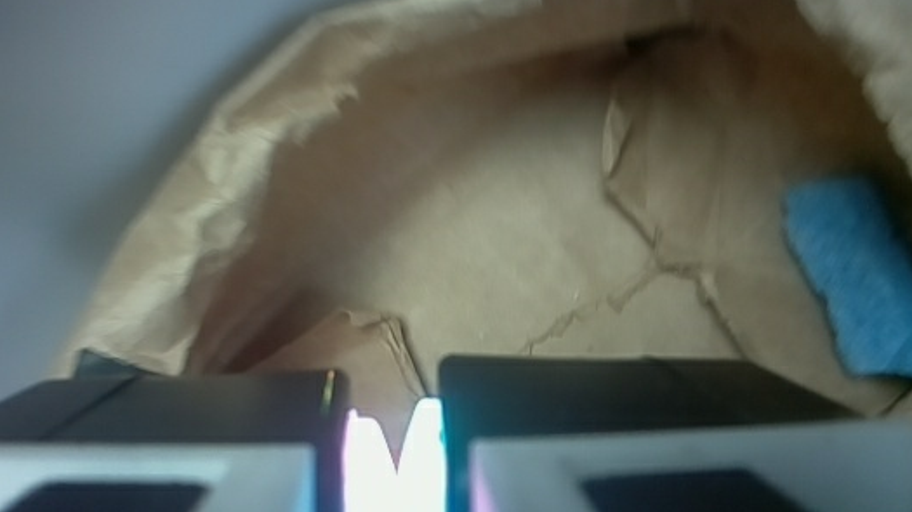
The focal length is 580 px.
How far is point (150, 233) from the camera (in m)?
0.15
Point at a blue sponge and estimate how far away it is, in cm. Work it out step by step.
Position in the image: (865, 275)
Opposite edges: (820, 180), (909, 376)
Span in pixels = sqrt((909 - 820)^2 + (376 - 180)^2) = 215 px
Real span ≈ 7.3 cm
Depth = focal length * real span / span in pixels = 580 * 7.3 / 215 = 19.7 cm
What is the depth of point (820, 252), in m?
0.19
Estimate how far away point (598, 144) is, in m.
0.23
